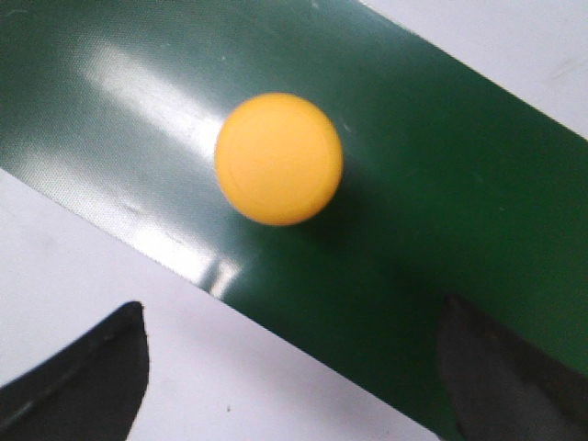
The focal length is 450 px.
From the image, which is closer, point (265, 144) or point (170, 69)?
point (265, 144)

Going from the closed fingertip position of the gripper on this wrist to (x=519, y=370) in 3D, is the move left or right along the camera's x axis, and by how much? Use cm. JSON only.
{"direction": "right", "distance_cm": 3.7}

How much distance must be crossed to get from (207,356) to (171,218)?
113mm

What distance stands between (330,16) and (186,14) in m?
0.064

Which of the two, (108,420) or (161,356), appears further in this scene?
(161,356)

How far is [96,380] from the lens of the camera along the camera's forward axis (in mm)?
88

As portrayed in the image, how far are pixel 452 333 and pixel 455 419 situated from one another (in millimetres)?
124

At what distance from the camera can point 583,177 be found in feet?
0.670

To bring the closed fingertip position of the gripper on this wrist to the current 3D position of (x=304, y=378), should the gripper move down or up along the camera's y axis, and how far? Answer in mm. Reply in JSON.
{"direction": "down", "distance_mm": 71}

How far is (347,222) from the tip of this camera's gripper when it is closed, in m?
0.096

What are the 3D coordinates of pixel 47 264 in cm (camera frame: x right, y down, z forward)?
(-14.9, 3.3, 27.8)

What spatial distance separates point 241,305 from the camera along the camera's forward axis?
0.682 feet

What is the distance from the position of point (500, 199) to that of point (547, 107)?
102 mm

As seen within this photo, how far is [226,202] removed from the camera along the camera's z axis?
0.677 feet

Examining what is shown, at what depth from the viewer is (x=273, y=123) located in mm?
72

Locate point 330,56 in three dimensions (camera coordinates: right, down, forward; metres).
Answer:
(0.018, -0.069, 0.204)

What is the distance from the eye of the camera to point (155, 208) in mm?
207

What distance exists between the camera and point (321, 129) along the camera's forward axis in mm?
73

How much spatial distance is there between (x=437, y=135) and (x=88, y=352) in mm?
168

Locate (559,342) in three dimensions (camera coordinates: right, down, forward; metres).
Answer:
(0.122, 0.060, 0.207)

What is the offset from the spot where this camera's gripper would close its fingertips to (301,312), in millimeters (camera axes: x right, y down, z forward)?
(2, 15, 91)

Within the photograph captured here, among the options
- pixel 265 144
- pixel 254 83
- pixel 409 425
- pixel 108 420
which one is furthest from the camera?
pixel 409 425

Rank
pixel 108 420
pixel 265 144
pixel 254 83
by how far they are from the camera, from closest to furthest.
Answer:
1. pixel 265 144
2. pixel 108 420
3. pixel 254 83

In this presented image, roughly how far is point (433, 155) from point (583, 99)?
13.3 centimetres

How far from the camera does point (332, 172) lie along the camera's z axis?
74 mm

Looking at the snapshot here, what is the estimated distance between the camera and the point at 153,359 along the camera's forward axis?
0.917ft

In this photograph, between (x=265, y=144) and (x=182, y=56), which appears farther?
(x=182, y=56)
